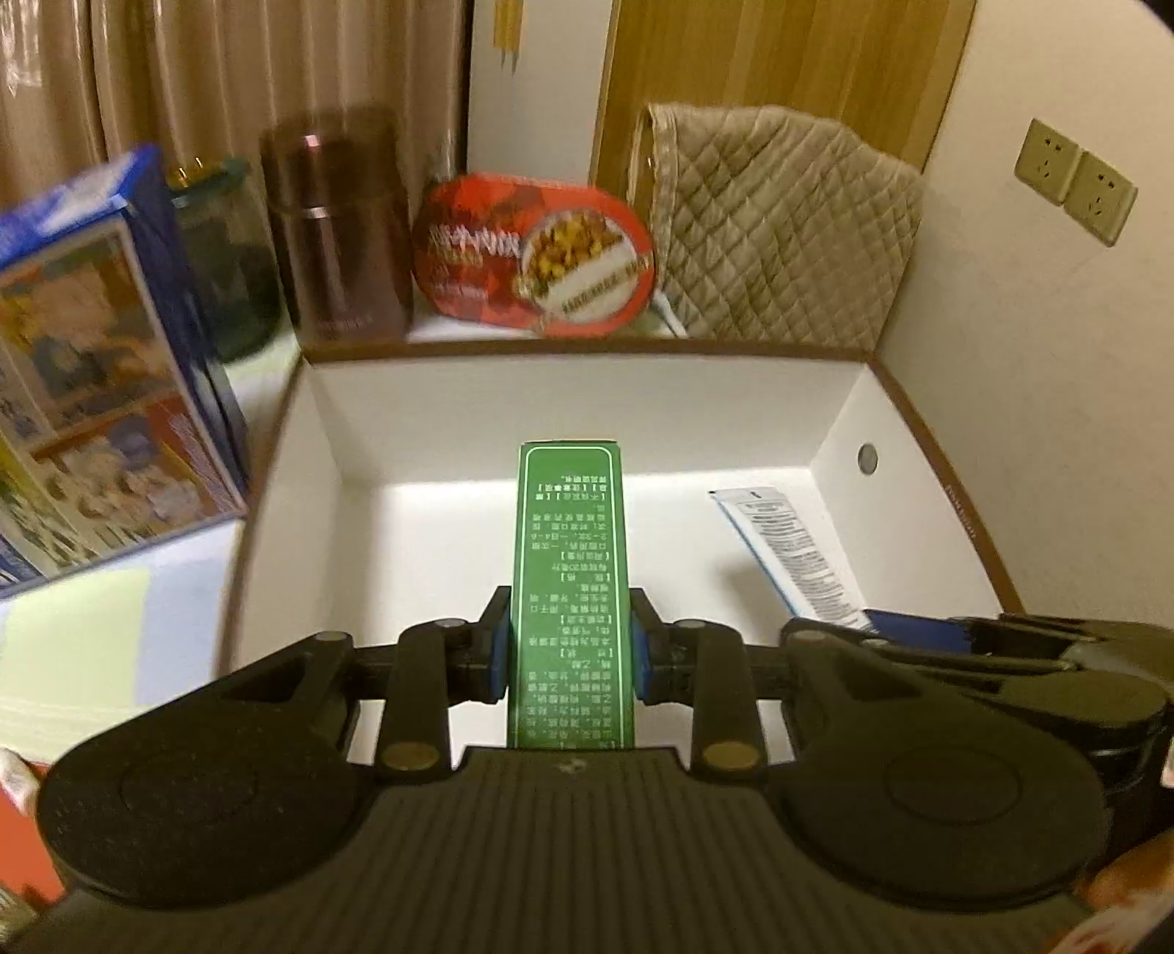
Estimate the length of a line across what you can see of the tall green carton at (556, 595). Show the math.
Real size ~ 2.9 cm
Opposite edges: (511, 595), (628, 595)
Size in the image = 628 - 511 = 117 px
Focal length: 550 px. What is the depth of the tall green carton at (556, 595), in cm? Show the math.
Depth = focal length * real size / size in the image = 550 * 2.9 / 117 = 13.6 cm
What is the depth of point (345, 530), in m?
0.316
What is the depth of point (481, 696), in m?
0.103
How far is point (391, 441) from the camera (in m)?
0.312
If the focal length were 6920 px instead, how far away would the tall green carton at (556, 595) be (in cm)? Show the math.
Depth = focal length * real size / size in the image = 6920 * 2.9 / 117 = 171.5 cm
